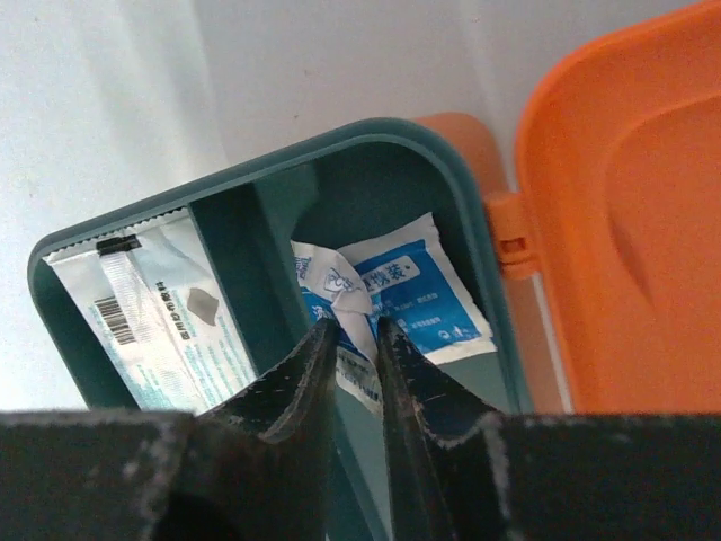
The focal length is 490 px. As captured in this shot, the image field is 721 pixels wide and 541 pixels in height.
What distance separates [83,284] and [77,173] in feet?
0.61

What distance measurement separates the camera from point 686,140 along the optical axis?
0.408ft

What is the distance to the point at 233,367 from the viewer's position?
0.17m

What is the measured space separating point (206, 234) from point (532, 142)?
9.3cm

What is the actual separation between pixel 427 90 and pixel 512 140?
1.78 inches

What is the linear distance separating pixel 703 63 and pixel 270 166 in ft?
0.34

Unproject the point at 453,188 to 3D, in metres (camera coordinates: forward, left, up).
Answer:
(0.109, -0.021, 0.018)

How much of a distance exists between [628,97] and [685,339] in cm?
7.4

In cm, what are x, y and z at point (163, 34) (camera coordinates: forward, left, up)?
(25.8, 10.6, 12.7)

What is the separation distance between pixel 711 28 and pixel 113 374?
0.679 ft

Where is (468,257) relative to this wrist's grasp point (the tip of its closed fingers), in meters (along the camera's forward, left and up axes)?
(-0.016, -0.031, 0.021)

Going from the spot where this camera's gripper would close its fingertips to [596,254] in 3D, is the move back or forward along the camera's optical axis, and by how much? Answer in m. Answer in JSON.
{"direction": "back", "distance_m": 0.022}

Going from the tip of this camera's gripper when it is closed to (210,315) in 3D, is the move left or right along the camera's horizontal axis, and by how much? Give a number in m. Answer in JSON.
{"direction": "left", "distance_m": 0.048}

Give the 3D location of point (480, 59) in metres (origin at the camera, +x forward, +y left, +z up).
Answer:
(0.215, -0.053, 0.094)

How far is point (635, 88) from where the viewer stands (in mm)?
113

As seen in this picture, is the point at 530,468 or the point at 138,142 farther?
the point at 138,142

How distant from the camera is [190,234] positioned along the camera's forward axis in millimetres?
150

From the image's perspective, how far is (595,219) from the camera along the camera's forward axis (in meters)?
0.12

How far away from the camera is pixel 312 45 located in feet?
0.77

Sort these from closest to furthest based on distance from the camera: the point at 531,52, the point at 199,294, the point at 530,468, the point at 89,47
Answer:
1. the point at 530,468
2. the point at 199,294
3. the point at 531,52
4. the point at 89,47

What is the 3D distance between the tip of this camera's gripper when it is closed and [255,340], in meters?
0.04

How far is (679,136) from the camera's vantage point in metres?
0.12

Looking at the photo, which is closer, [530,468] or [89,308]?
[530,468]

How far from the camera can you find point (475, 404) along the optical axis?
8.4 centimetres

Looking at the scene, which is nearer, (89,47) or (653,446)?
(653,446)

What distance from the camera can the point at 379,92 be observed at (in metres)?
0.23

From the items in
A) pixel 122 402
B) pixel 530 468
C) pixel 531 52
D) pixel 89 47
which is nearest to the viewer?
pixel 530 468
